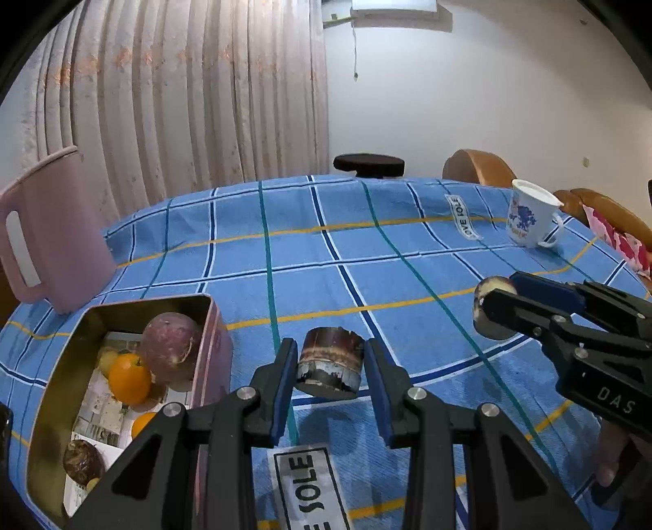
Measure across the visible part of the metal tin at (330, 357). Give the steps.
Real size: about 3.5 cm
Edge pixels: (325, 398), (334, 327)
Apparent size = sqrt((334 - 325)^2 + (398 - 327)^2) = 72 px
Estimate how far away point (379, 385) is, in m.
0.085
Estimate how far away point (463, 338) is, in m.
0.189
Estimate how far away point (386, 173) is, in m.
1.906
